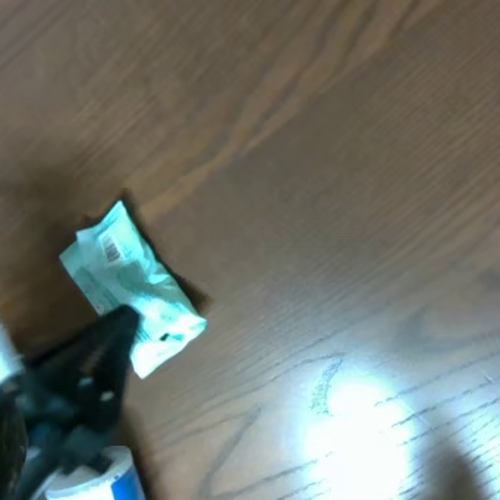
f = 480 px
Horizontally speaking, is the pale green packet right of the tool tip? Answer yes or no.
No

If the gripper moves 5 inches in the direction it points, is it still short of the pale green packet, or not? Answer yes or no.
Yes

